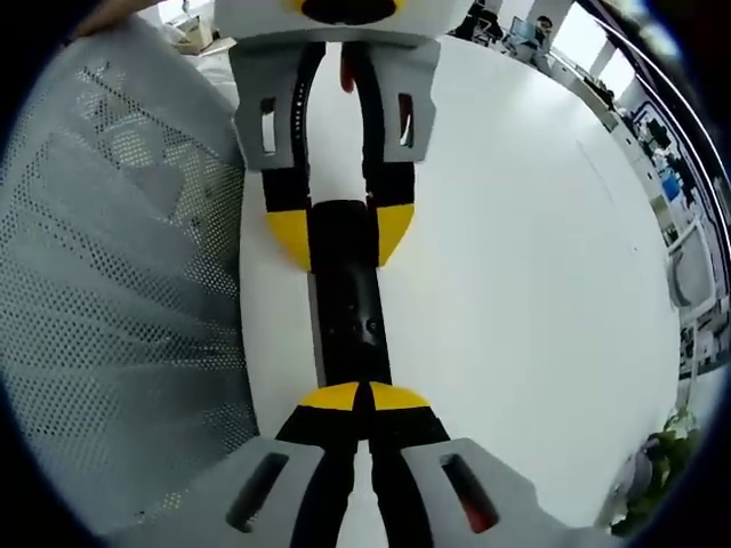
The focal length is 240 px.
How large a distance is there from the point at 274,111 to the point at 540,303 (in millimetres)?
227

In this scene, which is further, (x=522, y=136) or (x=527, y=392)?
(x=522, y=136)

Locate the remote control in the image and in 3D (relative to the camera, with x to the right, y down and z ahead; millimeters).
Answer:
(348, 297), at (-8, 14, 130)

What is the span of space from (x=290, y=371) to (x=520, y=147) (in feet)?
1.113

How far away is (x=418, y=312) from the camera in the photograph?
0.503 ft

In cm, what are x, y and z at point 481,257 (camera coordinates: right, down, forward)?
(9.1, -1.1, 17.0)

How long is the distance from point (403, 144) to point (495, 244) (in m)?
0.123

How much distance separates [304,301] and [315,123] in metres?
0.173

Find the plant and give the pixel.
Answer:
(663, 468)

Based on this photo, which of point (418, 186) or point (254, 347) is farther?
point (418, 186)

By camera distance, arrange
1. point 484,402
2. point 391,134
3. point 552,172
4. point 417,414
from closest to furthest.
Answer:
point 417,414 → point 391,134 → point 484,402 → point 552,172

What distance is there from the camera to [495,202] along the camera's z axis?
0.618 feet

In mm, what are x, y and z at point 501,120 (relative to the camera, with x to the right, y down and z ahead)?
(190, -209, 239)

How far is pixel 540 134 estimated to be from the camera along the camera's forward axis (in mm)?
249

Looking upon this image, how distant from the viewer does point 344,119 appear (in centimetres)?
20.4

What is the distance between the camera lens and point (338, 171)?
0.182 m

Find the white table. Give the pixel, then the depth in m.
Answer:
(525,251), 0.176 m

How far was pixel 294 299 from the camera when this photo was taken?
142 millimetres

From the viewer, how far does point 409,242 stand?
0.551ft

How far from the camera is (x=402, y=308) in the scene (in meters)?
0.153
